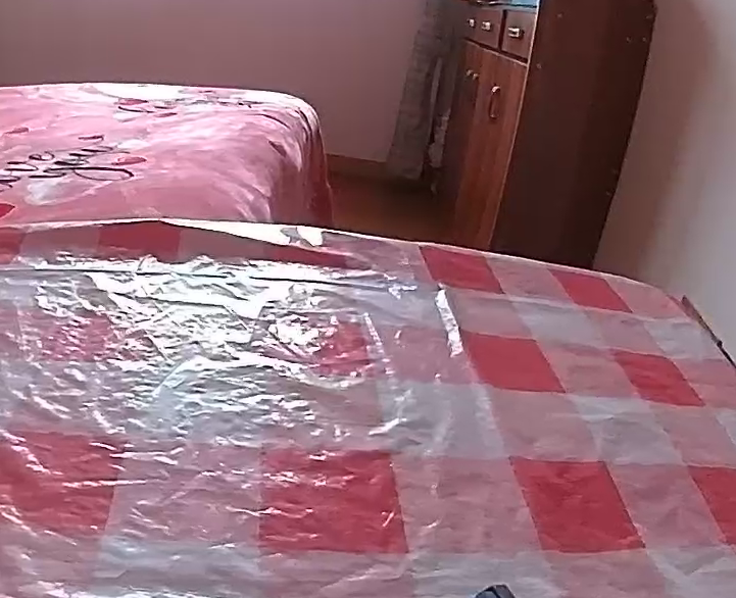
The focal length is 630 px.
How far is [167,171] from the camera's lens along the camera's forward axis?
835mm

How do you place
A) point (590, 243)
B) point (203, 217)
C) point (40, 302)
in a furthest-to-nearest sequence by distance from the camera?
1. point (590, 243)
2. point (203, 217)
3. point (40, 302)

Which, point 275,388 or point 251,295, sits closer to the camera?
point 275,388

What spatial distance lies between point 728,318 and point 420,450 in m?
1.004

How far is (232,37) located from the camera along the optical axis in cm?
241.9

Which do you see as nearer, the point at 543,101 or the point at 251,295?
the point at 251,295

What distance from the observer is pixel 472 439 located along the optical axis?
11.34 inches

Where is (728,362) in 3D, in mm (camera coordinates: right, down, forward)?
(281, 32, 424)

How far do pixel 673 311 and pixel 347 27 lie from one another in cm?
225.9

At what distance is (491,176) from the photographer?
1.711 metres

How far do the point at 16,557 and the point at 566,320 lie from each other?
14.32 inches

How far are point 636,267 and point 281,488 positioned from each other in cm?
138.2

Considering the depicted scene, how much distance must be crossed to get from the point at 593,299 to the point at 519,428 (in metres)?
0.199

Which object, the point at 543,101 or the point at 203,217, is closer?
the point at 203,217

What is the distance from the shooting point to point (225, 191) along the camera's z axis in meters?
0.811

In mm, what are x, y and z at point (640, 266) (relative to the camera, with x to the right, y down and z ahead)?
(655, -101, 1402)

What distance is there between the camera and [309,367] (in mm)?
317

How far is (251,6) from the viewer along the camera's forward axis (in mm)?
2368

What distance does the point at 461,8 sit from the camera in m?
2.168

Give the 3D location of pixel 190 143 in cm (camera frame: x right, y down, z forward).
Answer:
(-28.4, -26.9, 100.7)

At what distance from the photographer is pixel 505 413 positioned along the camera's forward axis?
312 mm

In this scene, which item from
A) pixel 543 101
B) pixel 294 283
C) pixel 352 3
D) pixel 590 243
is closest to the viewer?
pixel 294 283

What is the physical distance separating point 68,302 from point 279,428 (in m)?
0.160
